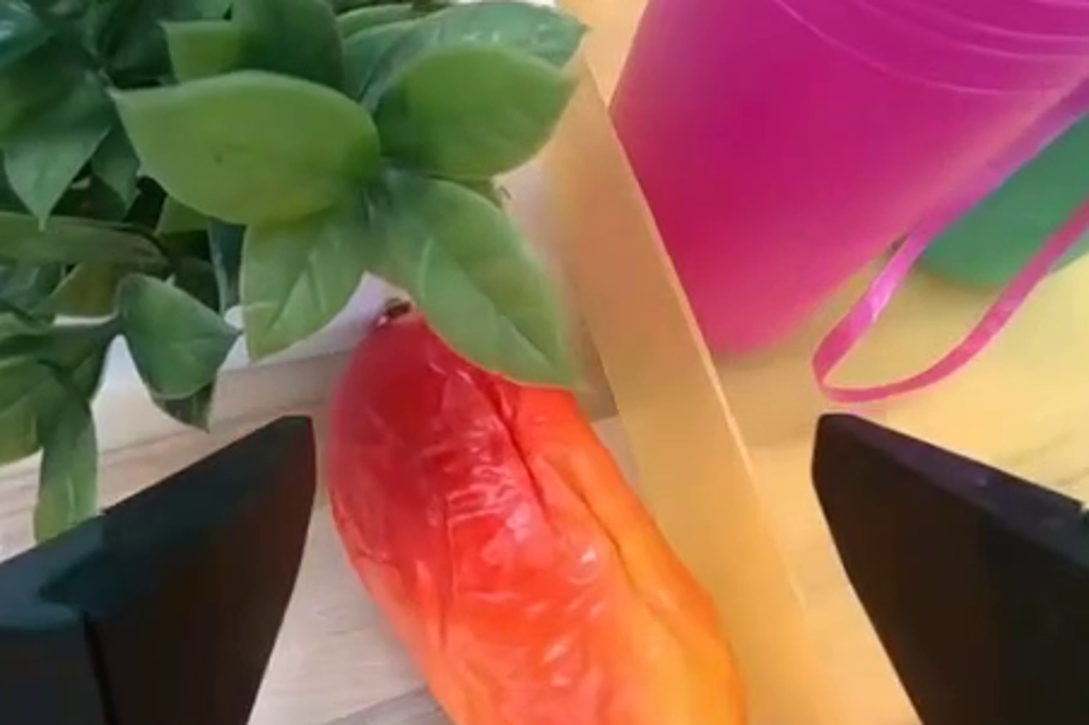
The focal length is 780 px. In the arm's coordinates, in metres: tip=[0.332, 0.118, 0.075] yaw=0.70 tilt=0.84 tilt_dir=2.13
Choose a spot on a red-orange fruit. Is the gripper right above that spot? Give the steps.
Red-orange fruit: at (514, 557)
Where the gripper would land: (539, 500)
Error right in the image ~ -0.004 m
Error up in the image ~ -0.010 m
Image right, in the arm's axes = (cos(yaw), sin(yaw)) = (cos(0.70), sin(0.70)) = (0.765, 0.644)
Image up, in the arm's axes = (-sin(yaw), cos(yaw)) = (-0.644, 0.765)
Move = error right * image right + error up * image up = -0.004 * (0.765, 0.644) + (-0.010) * (-0.644, 0.765) = (0.003, -0.010) m
Target = tip + move = (0.332, 0.118) + (0.003, -0.010) = (0.335, 0.108) m
Distance to move = sqrt(0.003**2 + (-0.010)**2) = 0.010 m
Lined up (within 0.02 m)? 0.010 < 0.02, so yes
